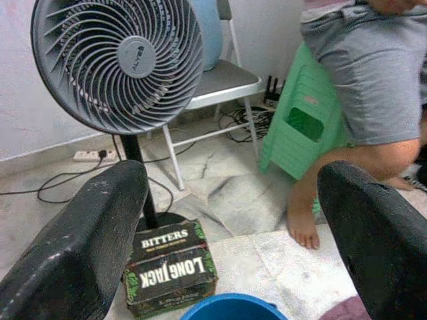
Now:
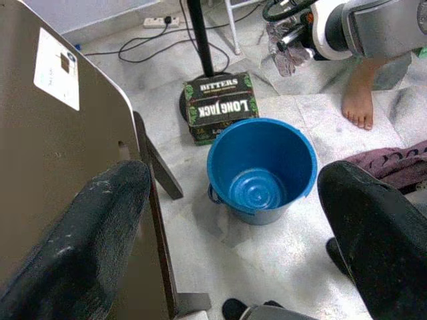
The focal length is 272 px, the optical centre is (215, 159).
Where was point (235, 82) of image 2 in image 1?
[185, 234]
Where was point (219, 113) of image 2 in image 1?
[167, 279]
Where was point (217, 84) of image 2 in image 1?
[163, 238]
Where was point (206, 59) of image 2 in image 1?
[149, 210]
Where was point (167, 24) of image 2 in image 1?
[101, 158]
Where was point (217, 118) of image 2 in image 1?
[165, 287]
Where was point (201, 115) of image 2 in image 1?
[145, 284]
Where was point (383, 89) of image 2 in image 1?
hidden
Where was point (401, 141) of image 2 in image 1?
hidden
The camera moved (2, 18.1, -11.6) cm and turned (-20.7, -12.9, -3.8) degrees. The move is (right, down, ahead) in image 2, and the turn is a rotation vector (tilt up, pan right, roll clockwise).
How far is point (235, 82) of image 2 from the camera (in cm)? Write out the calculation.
In image 1: (185, 234)
Lens distortion: small
With the camera's turn undone = (185, 234) rotated by (20.7, 12.9, 3.8) degrees = (246, 133)
Shift in y = 133 - 82 = 51 px
Pixels from centre = 133 - 159 = -26 px
Depth = (focal length * move down - pixels from centre * move ahead) / shift = (272 * 18.1 - (-26) * (-11.6)) / 51 = (4923.2 - 301.6) / 51 = 4621.6 / 51 = 90.6 cm
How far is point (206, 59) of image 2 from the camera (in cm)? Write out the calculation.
In image 1: (149, 210)
Lens distortion: small
With the camera's turn undone = (149, 210) rotated by (20.7, 12.9, 3.8) degrees = (212, 108)
Shift in y = 108 - 59 = 49 px
Pixels from centre = 108 - 159 = -51 px
Depth = (focal length * move down - pixels from centre * move ahead) / shift = (272 * 18.1 - (-51) * (-11.6)) / 49 = (4923.2 - 591.6) / 49 = 4331.6 / 49 = 88.4 cm
